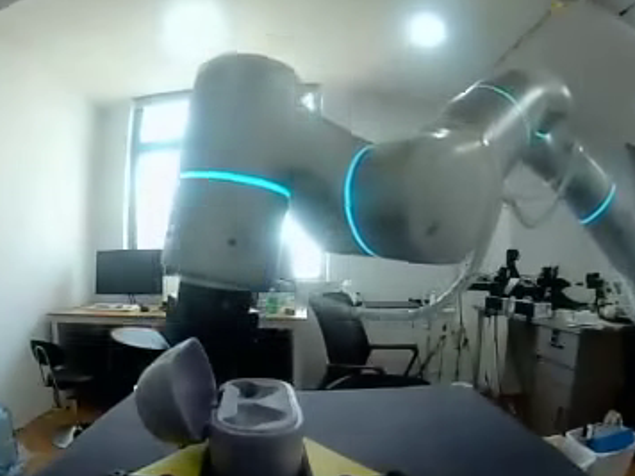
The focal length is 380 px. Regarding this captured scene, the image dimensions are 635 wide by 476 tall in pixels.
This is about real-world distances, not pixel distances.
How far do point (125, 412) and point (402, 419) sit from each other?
45.4 centimetres

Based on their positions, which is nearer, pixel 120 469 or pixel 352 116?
pixel 120 469

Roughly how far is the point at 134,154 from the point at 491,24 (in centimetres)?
274.5

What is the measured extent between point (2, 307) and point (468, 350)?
2.99 m

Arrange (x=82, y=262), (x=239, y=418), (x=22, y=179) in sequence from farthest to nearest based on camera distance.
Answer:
(x=82, y=262) > (x=22, y=179) > (x=239, y=418)

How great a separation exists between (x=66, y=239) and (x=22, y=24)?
158.0 cm

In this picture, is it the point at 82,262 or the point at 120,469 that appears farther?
the point at 82,262

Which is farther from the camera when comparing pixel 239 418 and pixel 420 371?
pixel 420 371

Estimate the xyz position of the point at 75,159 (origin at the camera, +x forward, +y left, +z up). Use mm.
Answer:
(2358, 1759, 665)

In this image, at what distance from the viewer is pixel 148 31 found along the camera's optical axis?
1902mm

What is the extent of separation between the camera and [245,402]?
99mm

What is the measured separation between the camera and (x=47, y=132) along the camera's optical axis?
2.00 m

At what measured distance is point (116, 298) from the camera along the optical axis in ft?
8.29

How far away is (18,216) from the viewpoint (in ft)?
5.71

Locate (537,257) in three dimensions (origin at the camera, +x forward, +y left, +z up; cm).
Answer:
(237.8, -159.7, -7.1)

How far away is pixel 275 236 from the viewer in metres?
0.29

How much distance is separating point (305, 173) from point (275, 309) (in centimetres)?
201.2

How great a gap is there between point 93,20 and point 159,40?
1.511 feet

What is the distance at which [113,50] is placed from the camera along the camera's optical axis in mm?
1992

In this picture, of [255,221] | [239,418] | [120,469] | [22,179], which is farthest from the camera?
[22,179]

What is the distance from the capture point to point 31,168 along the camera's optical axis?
185.5 centimetres

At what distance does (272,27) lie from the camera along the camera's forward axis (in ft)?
6.75

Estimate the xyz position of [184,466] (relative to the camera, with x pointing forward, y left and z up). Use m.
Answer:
(0.080, 0.033, -0.059)
